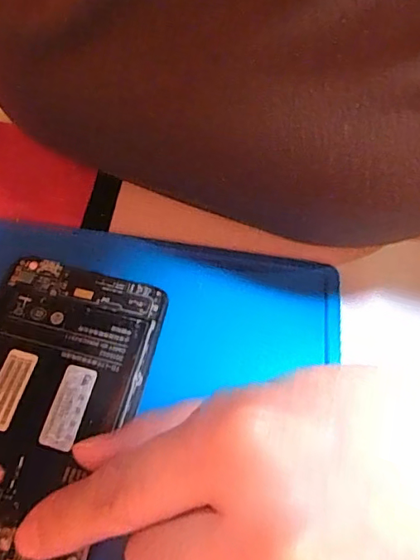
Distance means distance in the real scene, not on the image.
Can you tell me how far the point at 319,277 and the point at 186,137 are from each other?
0.283ft

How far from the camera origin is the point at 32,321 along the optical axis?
211 millimetres

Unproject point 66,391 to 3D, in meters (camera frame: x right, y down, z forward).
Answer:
(-0.056, 0.041, 0.196)

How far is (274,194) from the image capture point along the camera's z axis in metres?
0.233

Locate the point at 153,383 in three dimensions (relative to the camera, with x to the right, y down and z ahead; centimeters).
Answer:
(-2.4, 3.9, 20.8)

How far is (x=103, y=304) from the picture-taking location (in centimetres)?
21.6

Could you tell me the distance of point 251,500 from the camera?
4.69 inches

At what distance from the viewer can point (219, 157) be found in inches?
9.24

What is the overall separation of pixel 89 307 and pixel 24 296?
30 millimetres

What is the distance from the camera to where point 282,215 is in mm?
237

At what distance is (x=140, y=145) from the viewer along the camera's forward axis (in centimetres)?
23.9

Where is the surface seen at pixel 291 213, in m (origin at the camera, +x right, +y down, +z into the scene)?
(0.035, -0.032, 0.234)

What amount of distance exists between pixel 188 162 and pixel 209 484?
0.156m

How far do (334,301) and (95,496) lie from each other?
0.409 ft

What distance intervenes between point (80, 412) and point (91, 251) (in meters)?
0.076

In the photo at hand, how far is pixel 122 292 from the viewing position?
219mm

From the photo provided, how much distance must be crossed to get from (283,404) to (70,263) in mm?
132

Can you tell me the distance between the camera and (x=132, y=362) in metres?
0.203
